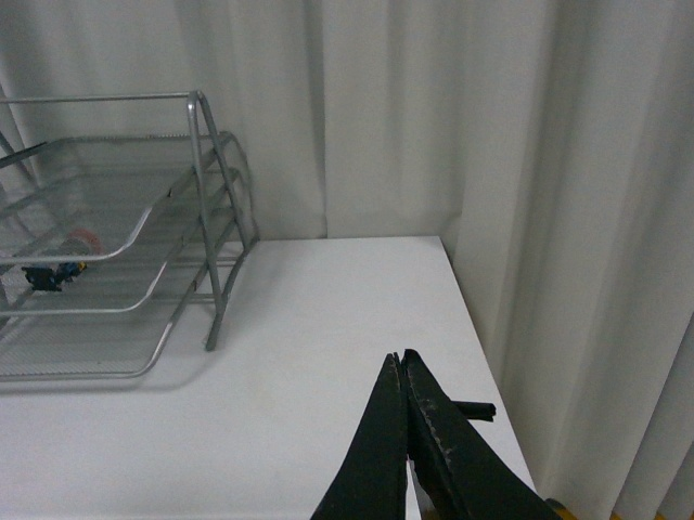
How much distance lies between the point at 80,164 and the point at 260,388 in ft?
1.405

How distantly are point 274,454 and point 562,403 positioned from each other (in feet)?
2.072

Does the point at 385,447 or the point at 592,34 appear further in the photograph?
the point at 592,34

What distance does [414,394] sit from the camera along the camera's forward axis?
8.2 centimetres

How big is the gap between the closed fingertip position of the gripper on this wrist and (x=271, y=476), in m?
0.317

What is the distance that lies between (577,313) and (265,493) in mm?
574

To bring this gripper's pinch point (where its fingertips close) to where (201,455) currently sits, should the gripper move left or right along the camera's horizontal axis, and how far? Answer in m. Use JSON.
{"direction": "left", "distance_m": 0.139}

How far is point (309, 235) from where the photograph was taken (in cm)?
72.9

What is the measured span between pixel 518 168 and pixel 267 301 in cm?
38.3

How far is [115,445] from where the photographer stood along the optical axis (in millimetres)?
397

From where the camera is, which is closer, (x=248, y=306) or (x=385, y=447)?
(x=385, y=447)

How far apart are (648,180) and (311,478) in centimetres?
70.2

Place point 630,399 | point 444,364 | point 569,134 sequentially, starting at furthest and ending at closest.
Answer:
point 630,399 > point 569,134 > point 444,364

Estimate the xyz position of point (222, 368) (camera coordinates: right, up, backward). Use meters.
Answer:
(-0.139, -0.115, -0.479)

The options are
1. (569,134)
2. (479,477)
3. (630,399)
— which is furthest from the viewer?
(630,399)

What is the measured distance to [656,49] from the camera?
1.629 feet

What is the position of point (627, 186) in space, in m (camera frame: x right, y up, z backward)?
(0.377, 0.106, -0.577)

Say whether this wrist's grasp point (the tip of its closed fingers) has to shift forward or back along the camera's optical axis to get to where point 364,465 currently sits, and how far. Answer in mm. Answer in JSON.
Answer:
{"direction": "back", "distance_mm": 34}

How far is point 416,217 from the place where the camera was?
2.335ft

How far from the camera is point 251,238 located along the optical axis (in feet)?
2.343

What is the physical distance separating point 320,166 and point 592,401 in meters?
0.709

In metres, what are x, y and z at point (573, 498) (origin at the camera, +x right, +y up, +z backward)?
(0.539, -0.559, -1.022)

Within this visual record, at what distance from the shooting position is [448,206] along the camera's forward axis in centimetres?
70.0

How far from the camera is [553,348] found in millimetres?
764

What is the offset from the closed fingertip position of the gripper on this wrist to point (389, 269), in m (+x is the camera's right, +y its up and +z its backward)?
(0.055, 0.017, -0.546)

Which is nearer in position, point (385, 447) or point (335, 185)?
point (385, 447)

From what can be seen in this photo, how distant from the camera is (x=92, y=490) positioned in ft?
1.183
